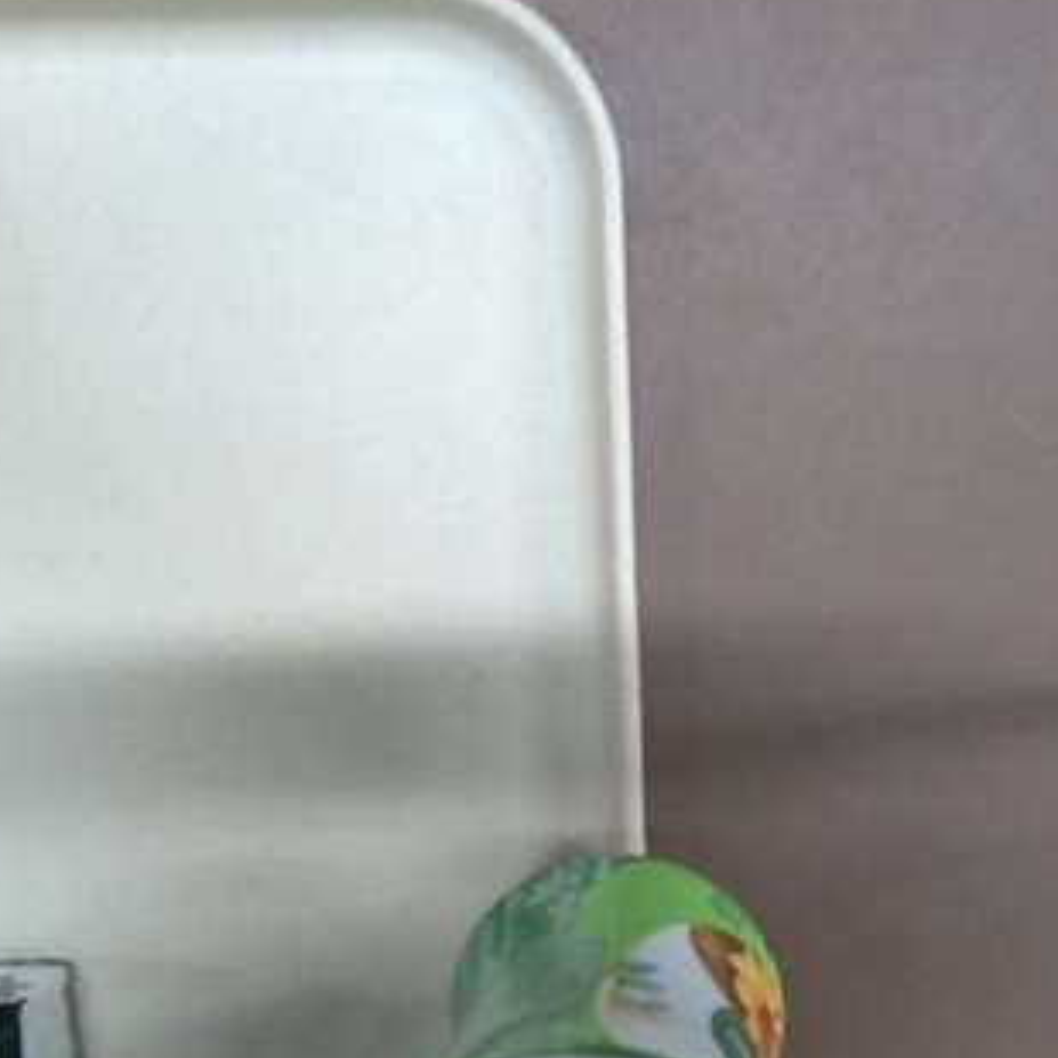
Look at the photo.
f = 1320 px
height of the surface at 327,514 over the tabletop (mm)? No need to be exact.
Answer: 0 millimeters
